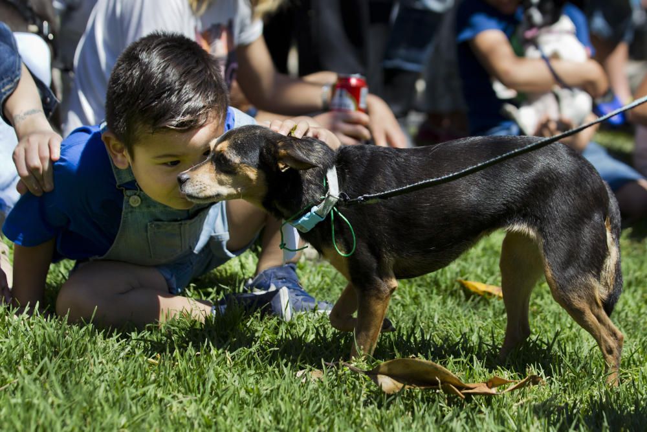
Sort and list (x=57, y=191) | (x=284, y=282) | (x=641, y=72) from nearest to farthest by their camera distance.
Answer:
(x=57, y=191)
(x=284, y=282)
(x=641, y=72)

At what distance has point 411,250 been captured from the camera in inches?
119

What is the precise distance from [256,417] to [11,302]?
5.12 feet

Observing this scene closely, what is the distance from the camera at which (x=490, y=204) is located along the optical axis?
9.57 ft

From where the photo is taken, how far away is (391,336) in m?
3.31

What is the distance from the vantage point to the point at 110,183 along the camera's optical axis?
127 inches

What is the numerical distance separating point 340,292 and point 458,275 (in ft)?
2.62

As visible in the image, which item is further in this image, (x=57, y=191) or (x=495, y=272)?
(x=495, y=272)

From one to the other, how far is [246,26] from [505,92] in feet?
8.41

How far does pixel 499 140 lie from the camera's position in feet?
9.78

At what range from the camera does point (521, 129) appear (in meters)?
5.66

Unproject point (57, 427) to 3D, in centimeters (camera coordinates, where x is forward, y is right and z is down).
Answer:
(218, -80, 64)

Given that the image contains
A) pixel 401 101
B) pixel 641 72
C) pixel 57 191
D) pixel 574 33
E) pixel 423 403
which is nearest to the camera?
pixel 423 403

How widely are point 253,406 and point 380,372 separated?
1.62 feet

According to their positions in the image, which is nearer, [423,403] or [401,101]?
[423,403]

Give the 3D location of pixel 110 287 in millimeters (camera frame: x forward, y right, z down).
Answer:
(3314, -978, 327)

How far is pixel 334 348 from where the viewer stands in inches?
124

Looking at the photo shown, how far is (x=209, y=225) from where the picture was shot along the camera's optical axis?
364 centimetres

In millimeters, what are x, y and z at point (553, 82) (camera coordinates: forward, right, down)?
(5633, 1793, -1039)

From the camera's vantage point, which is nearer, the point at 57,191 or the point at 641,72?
the point at 57,191

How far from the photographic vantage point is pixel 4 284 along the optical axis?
11.2 feet

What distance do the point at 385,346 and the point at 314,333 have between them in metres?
0.33

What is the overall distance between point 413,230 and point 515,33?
350cm
